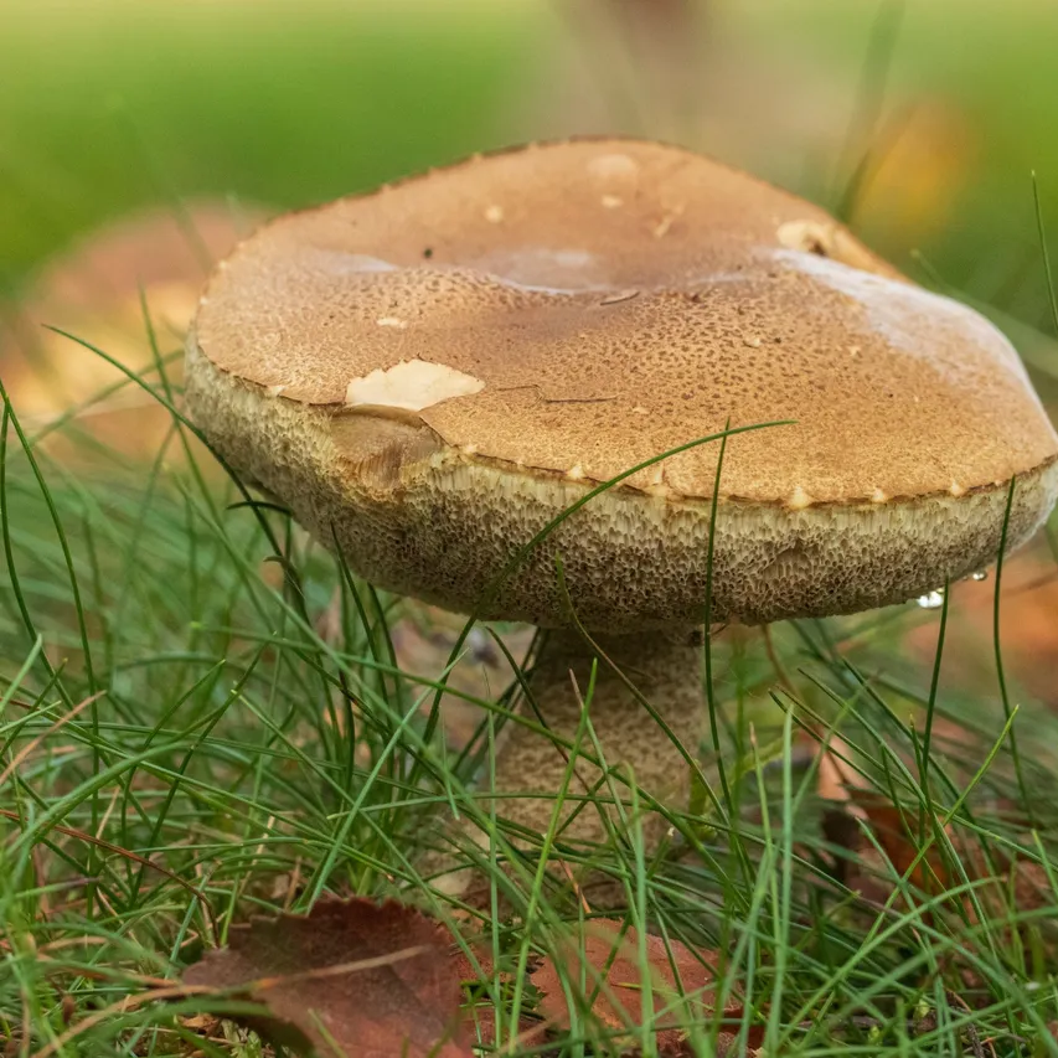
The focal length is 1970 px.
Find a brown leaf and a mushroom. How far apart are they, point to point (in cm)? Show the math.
Brown leaf: pixel (345, 979), depth: about 21.4 cm
Mushroom: pixel (582, 395), depth: about 22.5 cm
Difference across the image: about 6.9 cm
Depth difference = 22.5 - 21.4 = 1.1 cm
Total distance = sqrt(difference across the image^2 + depth difference^2) = sqrt(6.9^2 + 1.1^2) = 7.0 cm
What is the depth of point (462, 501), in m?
0.220
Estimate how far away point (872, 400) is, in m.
0.232
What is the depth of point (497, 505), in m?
0.219
